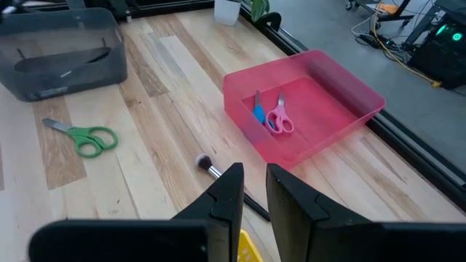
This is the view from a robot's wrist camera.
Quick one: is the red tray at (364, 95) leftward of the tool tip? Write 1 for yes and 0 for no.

0

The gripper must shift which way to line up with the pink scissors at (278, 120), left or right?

Right, as far as I can tell.

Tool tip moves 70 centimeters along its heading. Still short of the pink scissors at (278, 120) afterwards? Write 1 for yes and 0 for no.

0

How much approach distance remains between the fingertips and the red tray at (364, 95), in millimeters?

Around 367 millimeters forward.

